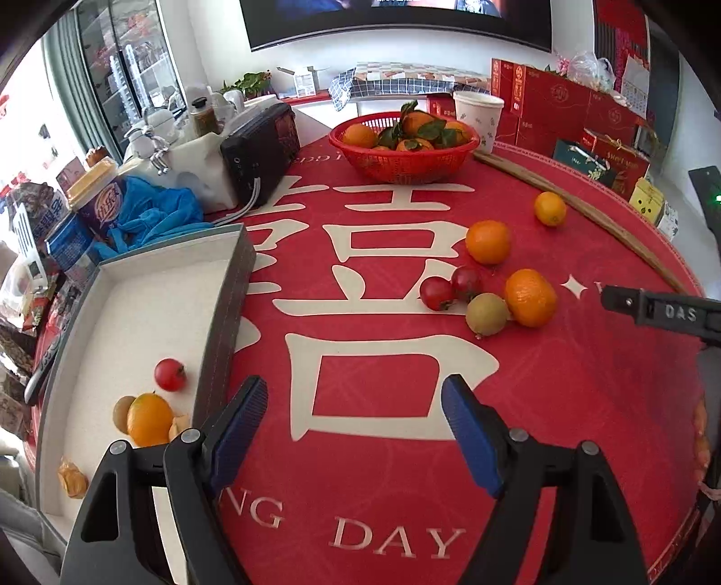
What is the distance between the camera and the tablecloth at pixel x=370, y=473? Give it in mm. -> Roughly 122 millimeters.
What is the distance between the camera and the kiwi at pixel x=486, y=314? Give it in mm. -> Roughly 146 millimeters.
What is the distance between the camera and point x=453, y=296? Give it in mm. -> Roughly 164 millimeters.
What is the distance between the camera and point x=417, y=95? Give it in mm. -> Roughly 1096 millimeters.
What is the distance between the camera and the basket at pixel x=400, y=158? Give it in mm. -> Roughly 221 millimeters.
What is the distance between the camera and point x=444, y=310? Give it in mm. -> Roughly 174 millimeters.
